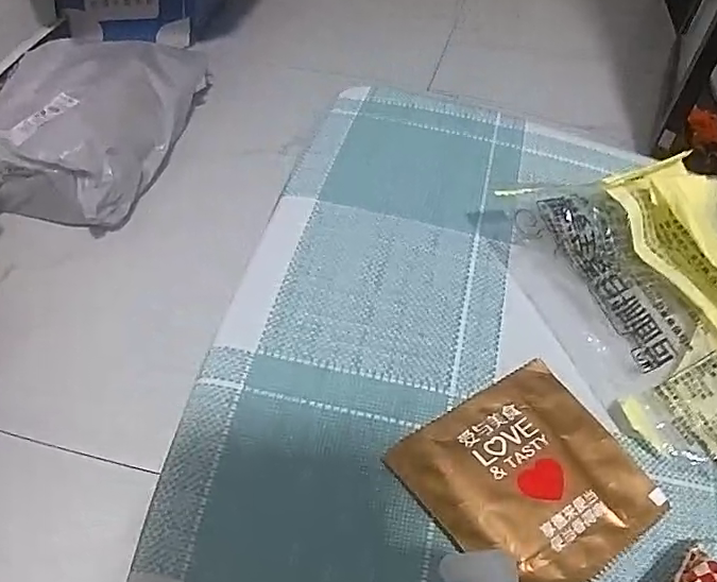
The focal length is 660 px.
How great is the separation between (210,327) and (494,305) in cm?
56.6

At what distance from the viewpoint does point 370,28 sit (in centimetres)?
127.0

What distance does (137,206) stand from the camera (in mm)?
864

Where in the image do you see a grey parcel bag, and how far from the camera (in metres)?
[61, 142], 0.757 metres

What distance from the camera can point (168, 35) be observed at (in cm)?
115.3

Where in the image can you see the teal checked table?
(317, 363)

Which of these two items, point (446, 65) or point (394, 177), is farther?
point (446, 65)

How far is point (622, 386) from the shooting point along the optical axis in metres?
0.193

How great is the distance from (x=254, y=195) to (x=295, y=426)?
0.742 meters

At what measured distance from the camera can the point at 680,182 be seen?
0.749ft

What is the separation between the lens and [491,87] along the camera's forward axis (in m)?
1.149

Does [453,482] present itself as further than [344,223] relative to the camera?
No

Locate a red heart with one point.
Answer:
(547, 480)

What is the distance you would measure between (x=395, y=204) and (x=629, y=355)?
0.326 ft

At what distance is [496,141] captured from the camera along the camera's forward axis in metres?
0.274

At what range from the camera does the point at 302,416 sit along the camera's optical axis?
181 mm

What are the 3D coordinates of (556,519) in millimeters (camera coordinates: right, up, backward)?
(52, -60, -160)

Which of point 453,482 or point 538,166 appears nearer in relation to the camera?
point 453,482

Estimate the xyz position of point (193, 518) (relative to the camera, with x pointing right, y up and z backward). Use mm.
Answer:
(-44, -56, -158)

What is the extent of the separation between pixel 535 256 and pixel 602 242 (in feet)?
0.083
